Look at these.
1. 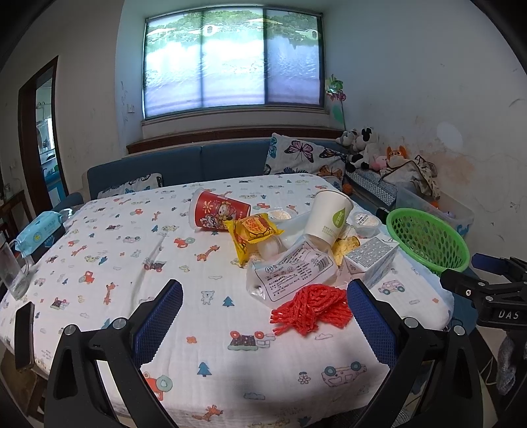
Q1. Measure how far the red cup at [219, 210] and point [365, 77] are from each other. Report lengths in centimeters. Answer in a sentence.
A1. The distance from the red cup at [219, 210] to point [365, 77] is 174.4 cm.

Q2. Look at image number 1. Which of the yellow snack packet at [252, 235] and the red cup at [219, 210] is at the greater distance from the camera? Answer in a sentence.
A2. Seen from the camera, of the yellow snack packet at [252, 235] and the red cup at [219, 210] the further one is the red cup.

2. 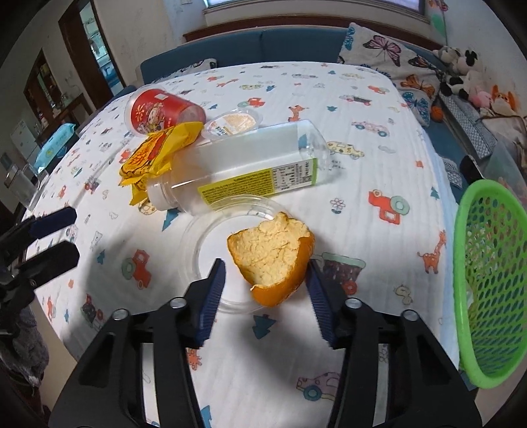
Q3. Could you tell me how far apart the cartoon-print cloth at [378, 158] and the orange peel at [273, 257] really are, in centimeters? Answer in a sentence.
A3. The distance separating the cartoon-print cloth at [378, 158] and the orange peel at [273, 257] is roughly 17.1 cm.

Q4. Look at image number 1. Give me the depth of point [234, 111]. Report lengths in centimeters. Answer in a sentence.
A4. Looking through the camera, point [234, 111] is about 186.1 cm away.

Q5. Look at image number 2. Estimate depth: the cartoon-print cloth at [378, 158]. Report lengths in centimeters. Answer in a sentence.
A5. The distance between the camera and the cartoon-print cloth at [378, 158] comes out to 19.6 cm.

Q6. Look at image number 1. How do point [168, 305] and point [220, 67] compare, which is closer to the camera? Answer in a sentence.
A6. Depth-wise, of point [168, 305] and point [220, 67], the nearer is point [168, 305].

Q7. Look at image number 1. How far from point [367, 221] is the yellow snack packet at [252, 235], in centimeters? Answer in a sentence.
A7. In the real scene, the yellow snack packet at [252, 235] and point [367, 221] are separated by 25.9 cm, point to point.

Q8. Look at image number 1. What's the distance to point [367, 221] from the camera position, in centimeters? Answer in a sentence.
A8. Point [367, 221] appears at a camera distance of 39.9 cm.

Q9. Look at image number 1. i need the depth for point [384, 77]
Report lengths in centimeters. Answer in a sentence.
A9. Point [384, 77] appears at a camera distance of 101.6 cm.

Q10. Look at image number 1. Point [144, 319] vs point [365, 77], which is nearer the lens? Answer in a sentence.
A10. In the depth comparison of point [144, 319] and point [365, 77], the closer one is point [144, 319].

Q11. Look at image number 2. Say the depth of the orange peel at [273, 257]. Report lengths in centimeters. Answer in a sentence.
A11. Measured from the camera, the orange peel at [273, 257] is 11.1 cm away.

